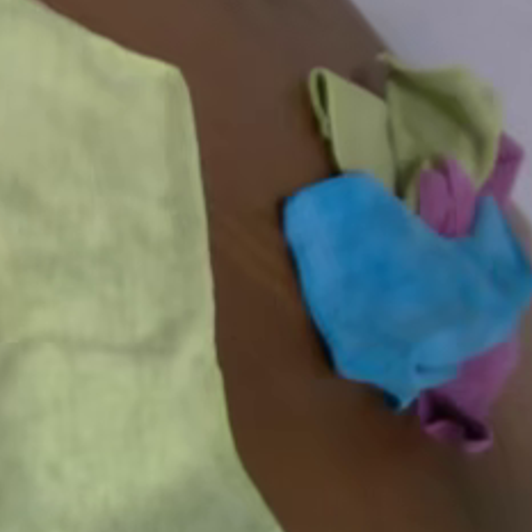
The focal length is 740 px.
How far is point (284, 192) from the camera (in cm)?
48.4
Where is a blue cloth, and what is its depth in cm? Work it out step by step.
Pixel: (421, 295)
Edges: (351, 174), (460, 361)
Size in pixels = sqrt((460 - 351)**2 + (361 - 174)**2) = 216 px
True size ~ 15.5 cm
Depth = focal length * true size / size in pixels = 740 * 15.5 / 216 = 53.1 cm
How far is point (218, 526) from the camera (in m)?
0.333
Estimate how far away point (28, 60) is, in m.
0.320
